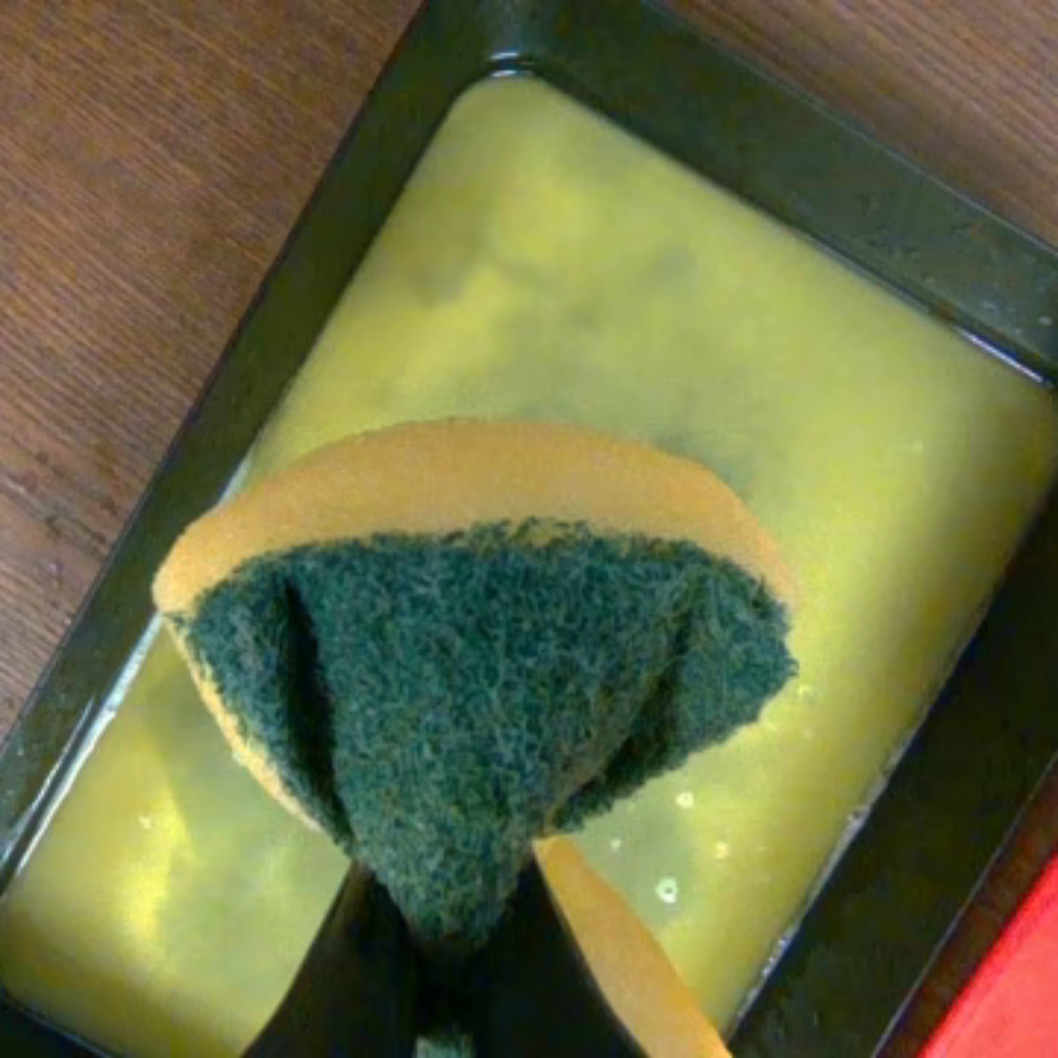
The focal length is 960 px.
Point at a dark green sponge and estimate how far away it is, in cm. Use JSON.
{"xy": [474, 674], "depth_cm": 7.3}
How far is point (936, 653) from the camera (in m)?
0.234
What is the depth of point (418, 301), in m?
0.229
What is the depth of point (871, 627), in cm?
23.4
